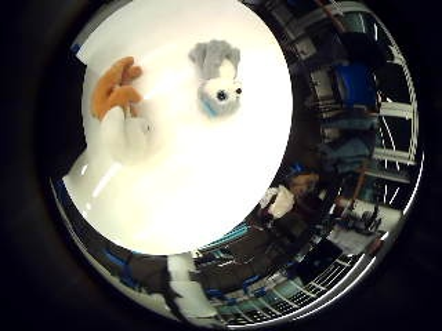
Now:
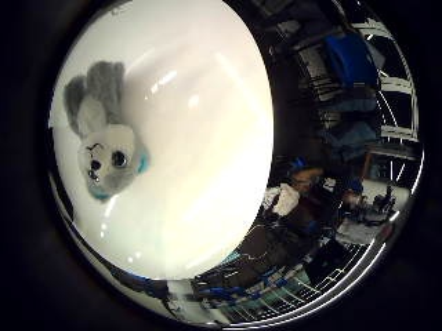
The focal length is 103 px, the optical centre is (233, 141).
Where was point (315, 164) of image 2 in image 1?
[312, 171]
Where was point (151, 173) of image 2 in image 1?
[233, 118]
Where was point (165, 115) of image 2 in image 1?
[248, 91]
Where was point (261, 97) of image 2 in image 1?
[287, 98]
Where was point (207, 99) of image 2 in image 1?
[266, 92]
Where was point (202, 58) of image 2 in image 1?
[265, 71]
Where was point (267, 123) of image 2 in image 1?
[289, 112]
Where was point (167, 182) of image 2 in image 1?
[240, 126]
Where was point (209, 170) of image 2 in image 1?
[261, 126]
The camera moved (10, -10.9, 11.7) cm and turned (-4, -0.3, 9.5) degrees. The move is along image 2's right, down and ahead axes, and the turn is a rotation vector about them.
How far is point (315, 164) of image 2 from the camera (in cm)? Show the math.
Same point in image 1: (312, 171)
Lens distortion: too large to triangulate
Depth by eye ≈ 78.6 cm
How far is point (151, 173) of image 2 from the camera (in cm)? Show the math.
Same point in image 1: (233, 118)
Lens distortion: too large to triangulate
Depth by eye ≈ 10.9 cm
